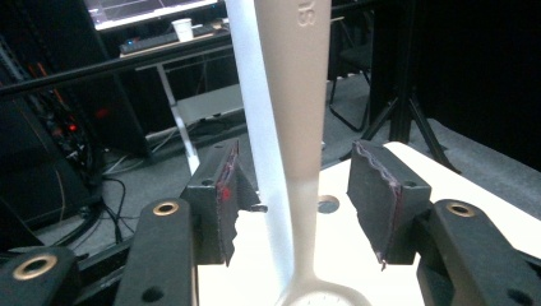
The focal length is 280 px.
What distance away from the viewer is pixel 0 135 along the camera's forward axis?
1091 millimetres

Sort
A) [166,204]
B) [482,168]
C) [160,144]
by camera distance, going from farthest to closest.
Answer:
[160,144], [482,168], [166,204]

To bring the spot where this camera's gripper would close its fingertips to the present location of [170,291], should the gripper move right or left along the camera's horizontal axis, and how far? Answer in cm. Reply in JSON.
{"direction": "left", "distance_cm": 2.7}

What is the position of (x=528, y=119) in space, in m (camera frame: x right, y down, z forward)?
(1.025, -0.136, 1.091)

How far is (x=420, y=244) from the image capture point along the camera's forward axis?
0.244 ft

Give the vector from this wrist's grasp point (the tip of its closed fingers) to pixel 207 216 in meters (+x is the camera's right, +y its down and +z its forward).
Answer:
(-0.027, 0.015, -0.036)

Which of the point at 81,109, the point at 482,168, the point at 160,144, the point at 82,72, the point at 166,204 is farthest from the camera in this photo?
the point at 160,144

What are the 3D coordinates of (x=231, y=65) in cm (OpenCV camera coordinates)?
(-23.3, -52.3, 164.9)

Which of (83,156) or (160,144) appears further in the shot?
(160,144)

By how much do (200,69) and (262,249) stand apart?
4.504 ft

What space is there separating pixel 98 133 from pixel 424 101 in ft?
6.395

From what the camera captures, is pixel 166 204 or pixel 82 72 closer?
pixel 166 204

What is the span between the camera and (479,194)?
1.554ft

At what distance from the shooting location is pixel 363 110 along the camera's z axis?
2045 mm

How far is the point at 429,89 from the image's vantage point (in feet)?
4.703

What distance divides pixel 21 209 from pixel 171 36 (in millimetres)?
1051

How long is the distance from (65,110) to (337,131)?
1.639 meters

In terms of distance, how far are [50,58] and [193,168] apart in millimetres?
930

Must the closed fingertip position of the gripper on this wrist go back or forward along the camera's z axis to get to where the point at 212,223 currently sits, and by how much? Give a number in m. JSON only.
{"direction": "back", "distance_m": 0.035}

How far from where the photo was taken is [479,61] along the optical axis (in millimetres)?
1166

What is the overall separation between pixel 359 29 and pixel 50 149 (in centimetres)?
221.4

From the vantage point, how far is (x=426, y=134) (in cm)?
140.5

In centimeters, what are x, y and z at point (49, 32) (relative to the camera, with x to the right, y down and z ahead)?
(-107.6, -58.7, 133.4)

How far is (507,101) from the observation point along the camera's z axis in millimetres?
1132

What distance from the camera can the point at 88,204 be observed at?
1.379 m

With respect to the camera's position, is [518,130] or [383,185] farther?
[518,130]

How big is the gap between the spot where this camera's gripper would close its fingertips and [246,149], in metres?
1.656
